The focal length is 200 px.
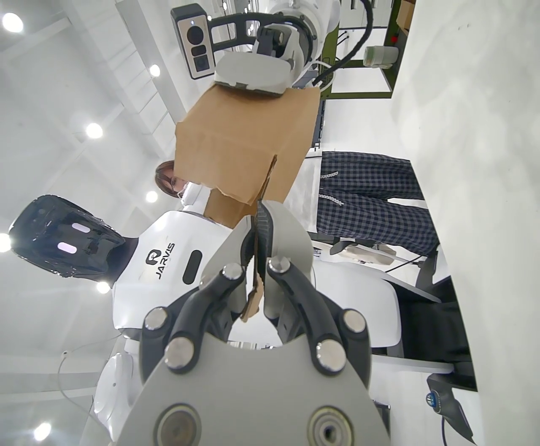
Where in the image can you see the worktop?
(485, 126)

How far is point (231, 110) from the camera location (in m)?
0.14

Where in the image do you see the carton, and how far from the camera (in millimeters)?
(244,139), 126 millimeters

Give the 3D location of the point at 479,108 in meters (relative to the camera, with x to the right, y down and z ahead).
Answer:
(0.274, -0.132, 0.234)

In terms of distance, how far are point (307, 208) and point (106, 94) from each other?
14.335 feet

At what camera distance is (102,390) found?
323 mm

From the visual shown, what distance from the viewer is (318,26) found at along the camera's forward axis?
0.744ft

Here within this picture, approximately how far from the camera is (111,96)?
3.40 metres

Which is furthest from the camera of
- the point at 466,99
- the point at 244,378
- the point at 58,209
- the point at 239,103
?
the point at 58,209

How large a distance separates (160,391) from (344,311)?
2.43 inches

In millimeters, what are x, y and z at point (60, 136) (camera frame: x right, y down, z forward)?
(-3151, -1133, 2829)

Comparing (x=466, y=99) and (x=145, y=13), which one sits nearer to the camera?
(x=466, y=99)

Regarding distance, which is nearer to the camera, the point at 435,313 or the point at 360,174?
the point at 435,313

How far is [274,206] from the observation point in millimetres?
112

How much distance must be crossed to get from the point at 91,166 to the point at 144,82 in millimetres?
1849

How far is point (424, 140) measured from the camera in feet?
1.21

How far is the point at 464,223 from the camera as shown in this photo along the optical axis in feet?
0.89

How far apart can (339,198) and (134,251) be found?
684 mm

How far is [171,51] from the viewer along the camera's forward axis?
3.89 meters
